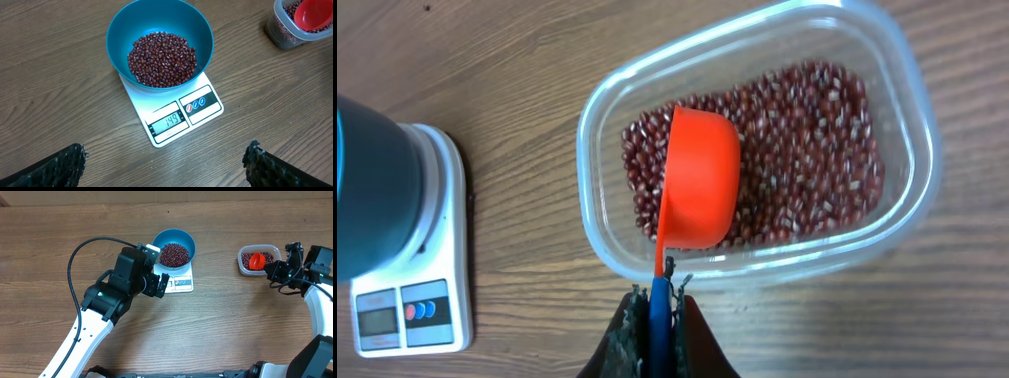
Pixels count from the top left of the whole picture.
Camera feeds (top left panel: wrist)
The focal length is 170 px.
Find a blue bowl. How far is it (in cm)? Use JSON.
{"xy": [159, 42], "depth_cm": 32.3}
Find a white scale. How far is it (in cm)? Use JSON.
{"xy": [181, 112], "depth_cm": 31.9}
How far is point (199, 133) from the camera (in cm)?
32.8
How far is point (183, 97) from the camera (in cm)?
32.5
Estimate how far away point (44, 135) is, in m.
0.313
